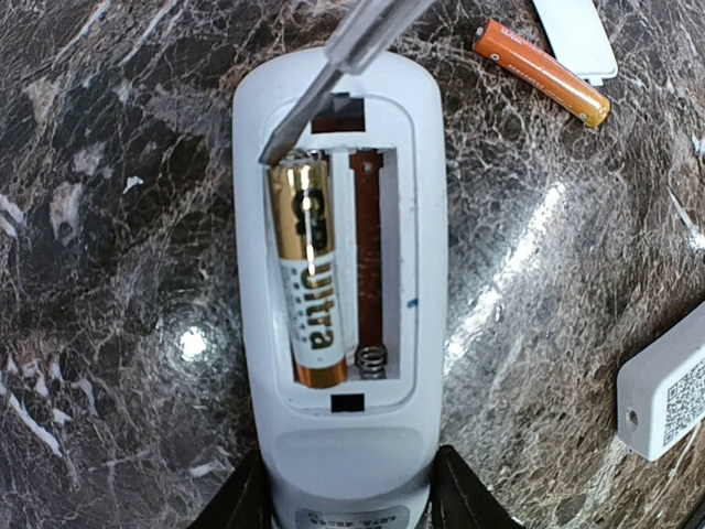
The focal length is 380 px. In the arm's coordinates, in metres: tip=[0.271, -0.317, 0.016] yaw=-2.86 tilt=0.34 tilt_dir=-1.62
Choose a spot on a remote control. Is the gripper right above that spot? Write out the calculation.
Remote control: at (342, 435)
Going straight down, the gripper lands at: (352, 466)
Error right in the image ≈ -0.005 m
Error up in the image ≈ 0.020 m
Image right, in the arm's axes = (cos(yaw), sin(yaw)) = (cos(-2.86), sin(-2.86)) = (-0.961, -0.278)
Image up, in the arm's axes = (-sin(yaw), cos(yaw)) = (0.278, -0.961)
Move = error right · image right + error up · image up = -0.005 · (-0.961, -0.278) + 0.020 · (0.278, -0.961) = (0.010, -0.018) m
New position = tip + move = (0.271, -0.317) + (0.010, -0.018) = (0.281, -0.335) m
Length of the move = √(0.010² + (-0.018)²) = 0.021 m
Lined up (within 0.02 m)? 0.021 ≥ 0.02, so no
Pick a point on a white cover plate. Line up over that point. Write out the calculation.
White cover plate: at (576, 34)
Going straight down, the gripper lands at: (352, 466)
Error right in the image ≈ 0.071 m
Error up in the image ≈ 0.124 m
Image right, in the arm's axes = (cos(yaw), sin(yaw)) = (cos(-2.86), sin(-2.86)) = (-0.961, -0.278)
Image up, in the arm's axes = (-sin(yaw), cos(yaw)) = (0.278, -0.961)
Move = error right · image right + error up · image up = 0.071 · (-0.961, -0.278) + 0.124 · (0.278, -0.961) = (-0.034, -0.139) m
New position = tip + move = (0.271, -0.317) + (-0.034, -0.139) = (0.237, -0.456) m
Length of the move = √((-0.034)² + (-0.139)²) = 0.143 m
Lined up to begin with (within 0.02 m)? 0.143 ≥ 0.02, so no
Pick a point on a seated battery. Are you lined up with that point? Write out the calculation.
Seated battery: at (304, 270)
Going straight down, the gripper lands at: (352, 466)
Error right in the image ≈ -0.011 m
Error up in the image ≈ 0.056 m
Image right, in the arm's axes = (cos(yaw), sin(yaw)) = (cos(-2.86), sin(-2.86)) = (-0.961, -0.278)
Image up, in the arm's axes = (-sin(yaw), cos(yaw)) = (0.278, -0.961)
Move = error right · image right + error up · image up = -0.011 · (-0.961, -0.278) + 0.056 · (0.278, -0.961) = (0.026, -0.051) m
New position = tip + move = (0.271, -0.317) + (0.026, -0.051) = (0.297, -0.368) m
Length of the move = √(0.026² + (-0.051)²) = 0.057 m
Lined up (within 0.02 m)? 0.057 ≥ 0.02, so no
